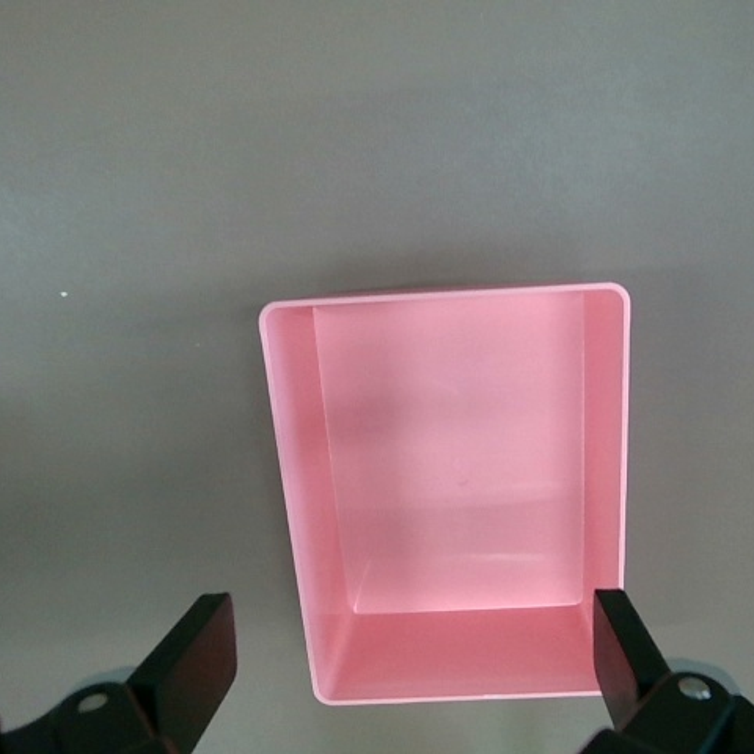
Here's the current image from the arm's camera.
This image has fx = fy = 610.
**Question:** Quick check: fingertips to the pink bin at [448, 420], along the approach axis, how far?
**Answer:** approximately 352 mm

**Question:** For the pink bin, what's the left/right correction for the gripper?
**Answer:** right 9 mm

